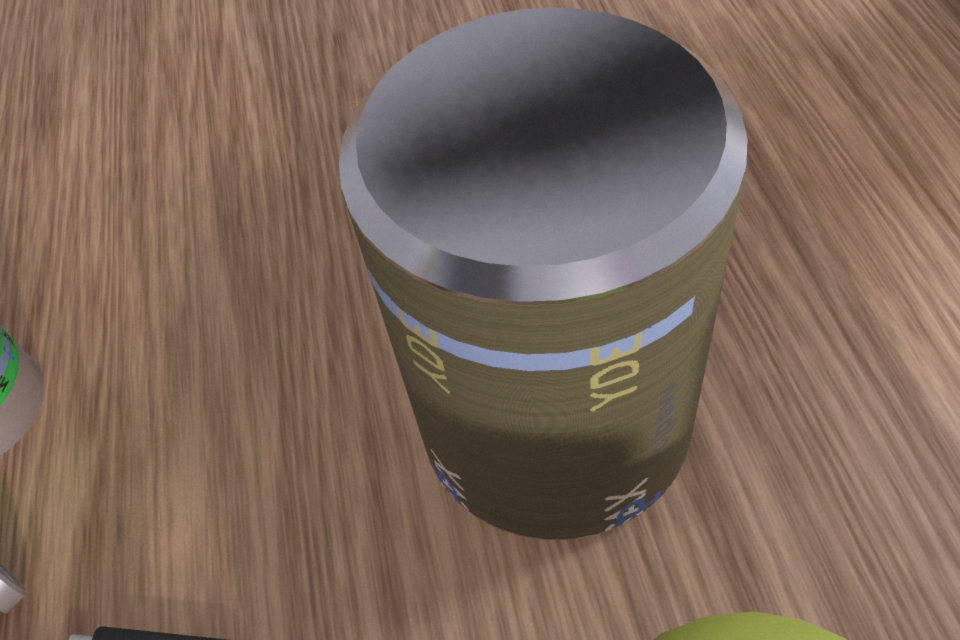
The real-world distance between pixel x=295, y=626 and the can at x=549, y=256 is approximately 13.2 centimetres.
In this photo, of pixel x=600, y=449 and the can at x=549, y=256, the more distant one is pixel x=600, y=449.
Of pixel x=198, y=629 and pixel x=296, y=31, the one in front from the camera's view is pixel x=198, y=629.
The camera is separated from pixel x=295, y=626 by 22.3 centimetres.
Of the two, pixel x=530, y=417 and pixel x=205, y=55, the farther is pixel x=205, y=55.
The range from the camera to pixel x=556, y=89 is 16.4 centimetres.
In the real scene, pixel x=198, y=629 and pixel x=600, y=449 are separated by 11.5 centimetres, point to point.
